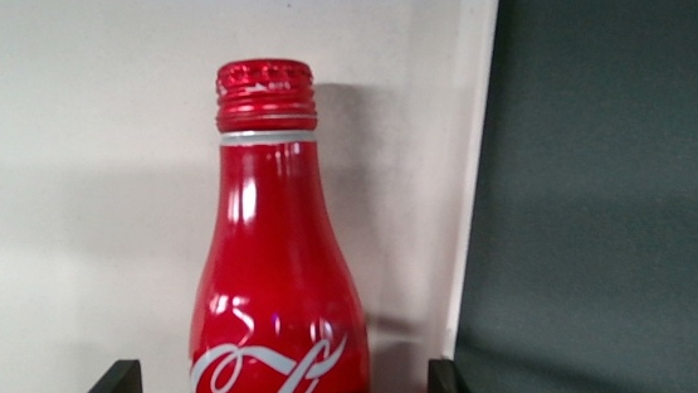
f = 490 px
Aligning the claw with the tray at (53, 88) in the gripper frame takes 3.6 inches left and 3.7 inches up.
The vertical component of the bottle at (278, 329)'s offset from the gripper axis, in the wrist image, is 0.9 inches up.
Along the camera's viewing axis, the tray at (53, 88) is 7.5 inches out.
